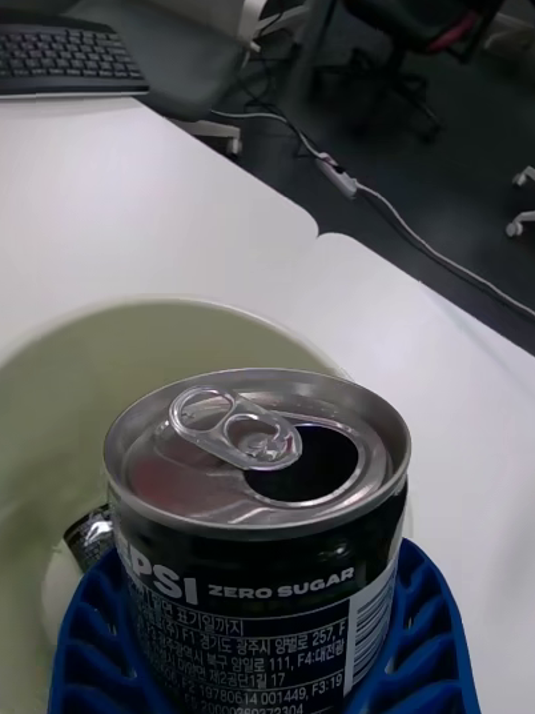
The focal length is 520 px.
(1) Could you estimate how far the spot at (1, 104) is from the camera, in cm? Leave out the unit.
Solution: 66.6
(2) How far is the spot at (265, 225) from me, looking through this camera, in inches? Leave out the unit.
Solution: 26.3
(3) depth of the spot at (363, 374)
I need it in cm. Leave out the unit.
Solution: 57.4
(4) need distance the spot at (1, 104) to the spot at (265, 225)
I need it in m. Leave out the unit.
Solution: 0.368
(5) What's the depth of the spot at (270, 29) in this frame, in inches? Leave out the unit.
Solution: 103.7
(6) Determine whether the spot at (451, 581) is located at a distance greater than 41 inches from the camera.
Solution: no
